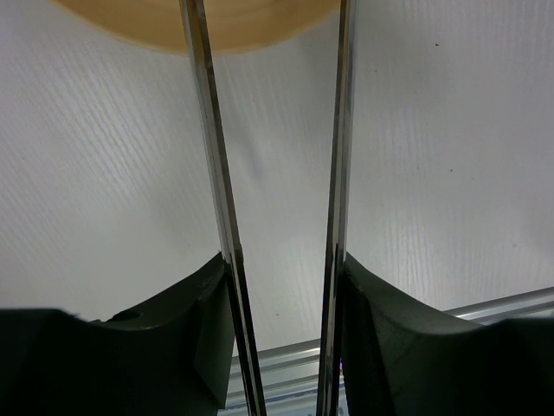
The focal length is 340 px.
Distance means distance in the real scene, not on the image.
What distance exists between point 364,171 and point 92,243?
18.8 centimetres

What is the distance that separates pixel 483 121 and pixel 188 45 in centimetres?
17.2

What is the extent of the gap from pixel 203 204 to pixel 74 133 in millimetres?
83

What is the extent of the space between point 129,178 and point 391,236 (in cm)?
17.9

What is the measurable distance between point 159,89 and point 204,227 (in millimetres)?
91

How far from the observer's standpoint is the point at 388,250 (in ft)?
0.817

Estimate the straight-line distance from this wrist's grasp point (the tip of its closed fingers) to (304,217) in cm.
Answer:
8.1

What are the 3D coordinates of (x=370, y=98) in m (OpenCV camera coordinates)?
(0.050, -0.061, 0.188)

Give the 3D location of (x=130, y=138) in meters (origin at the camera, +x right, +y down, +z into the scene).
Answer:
(-0.086, -0.040, 0.191)

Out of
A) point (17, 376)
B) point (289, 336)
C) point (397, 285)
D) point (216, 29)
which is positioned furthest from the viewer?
point (289, 336)

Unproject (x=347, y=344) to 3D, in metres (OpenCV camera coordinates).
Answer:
(0.021, 0.043, 0.106)

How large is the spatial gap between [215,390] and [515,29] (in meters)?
0.217

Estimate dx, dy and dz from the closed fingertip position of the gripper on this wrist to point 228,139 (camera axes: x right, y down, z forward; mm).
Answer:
(-31, -59, 46)

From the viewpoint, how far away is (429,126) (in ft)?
0.654

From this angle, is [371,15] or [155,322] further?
[371,15]

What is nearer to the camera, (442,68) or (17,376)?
(17,376)

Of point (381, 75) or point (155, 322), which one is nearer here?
point (155, 322)

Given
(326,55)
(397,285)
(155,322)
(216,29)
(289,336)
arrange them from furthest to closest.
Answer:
(289,336), (397,285), (326,55), (216,29), (155,322)

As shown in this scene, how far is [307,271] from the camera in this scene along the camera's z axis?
0.254 meters

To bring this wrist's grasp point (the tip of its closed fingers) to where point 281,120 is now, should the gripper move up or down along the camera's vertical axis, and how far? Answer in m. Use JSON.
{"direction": "up", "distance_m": 0.069}

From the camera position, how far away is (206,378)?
89 mm

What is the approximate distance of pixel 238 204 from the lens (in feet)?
0.715

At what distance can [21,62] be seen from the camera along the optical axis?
0.167 m

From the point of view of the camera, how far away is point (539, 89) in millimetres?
192

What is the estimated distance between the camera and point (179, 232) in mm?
227

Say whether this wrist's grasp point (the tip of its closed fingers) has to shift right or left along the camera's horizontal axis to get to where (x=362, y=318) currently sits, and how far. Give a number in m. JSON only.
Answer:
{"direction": "right", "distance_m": 0.019}

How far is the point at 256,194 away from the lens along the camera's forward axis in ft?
0.709
